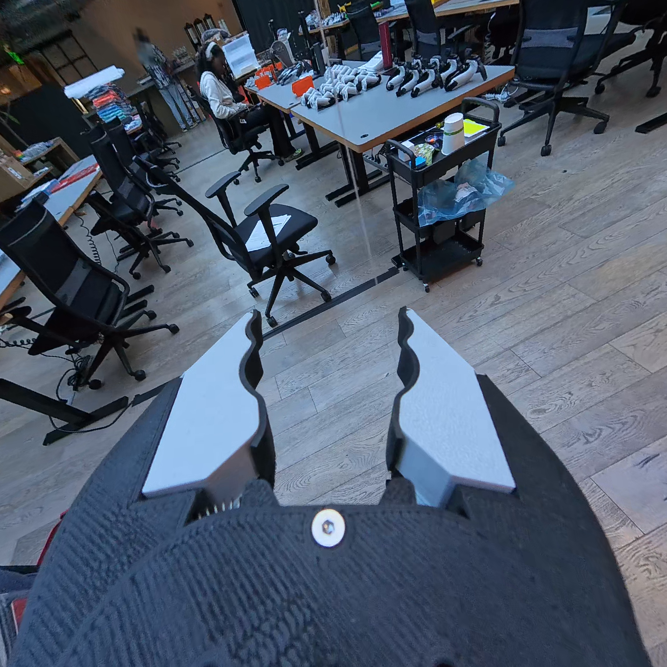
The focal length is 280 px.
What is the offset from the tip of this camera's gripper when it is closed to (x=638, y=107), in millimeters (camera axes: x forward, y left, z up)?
(1872, -2210, 1622)

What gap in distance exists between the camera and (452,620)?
0.04m

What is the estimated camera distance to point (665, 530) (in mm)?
790

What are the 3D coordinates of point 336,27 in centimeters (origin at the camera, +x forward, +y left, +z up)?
(452.2, -4.8, 494.8)

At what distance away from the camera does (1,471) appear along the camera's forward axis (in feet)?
5.77

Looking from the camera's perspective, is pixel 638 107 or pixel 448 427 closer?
pixel 448 427

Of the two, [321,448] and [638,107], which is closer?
[321,448]

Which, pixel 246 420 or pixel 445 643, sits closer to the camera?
pixel 445 643

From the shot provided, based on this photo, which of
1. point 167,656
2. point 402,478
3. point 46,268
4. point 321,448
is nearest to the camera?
point 167,656

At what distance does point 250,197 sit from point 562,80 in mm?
2792

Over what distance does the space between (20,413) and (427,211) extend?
10.005 feet

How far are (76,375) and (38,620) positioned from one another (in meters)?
2.72

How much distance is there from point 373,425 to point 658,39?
336.9cm

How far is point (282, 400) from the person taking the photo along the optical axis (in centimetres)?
144.2

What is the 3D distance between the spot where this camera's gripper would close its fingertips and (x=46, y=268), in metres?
1.96

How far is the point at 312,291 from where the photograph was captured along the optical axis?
6.213ft

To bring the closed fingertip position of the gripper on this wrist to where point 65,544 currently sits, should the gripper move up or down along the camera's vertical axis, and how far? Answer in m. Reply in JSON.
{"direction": "down", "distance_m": 0.052}

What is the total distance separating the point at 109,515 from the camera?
0.06m

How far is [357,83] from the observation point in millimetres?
1721

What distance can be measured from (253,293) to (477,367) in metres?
1.51

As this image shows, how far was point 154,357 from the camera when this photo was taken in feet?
6.54

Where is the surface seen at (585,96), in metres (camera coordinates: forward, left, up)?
(2.349, -2.119, 1.990)

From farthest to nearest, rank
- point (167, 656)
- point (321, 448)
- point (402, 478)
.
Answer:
point (321, 448) → point (402, 478) → point (167, 656)

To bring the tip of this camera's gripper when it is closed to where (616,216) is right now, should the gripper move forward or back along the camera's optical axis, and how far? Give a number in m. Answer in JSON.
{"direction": "forward", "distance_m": 1.343}

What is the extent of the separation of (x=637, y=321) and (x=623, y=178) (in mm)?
1100

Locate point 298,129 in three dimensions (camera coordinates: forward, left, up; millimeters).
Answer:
(4240, 524, 3087)

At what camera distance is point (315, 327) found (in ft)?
5.53
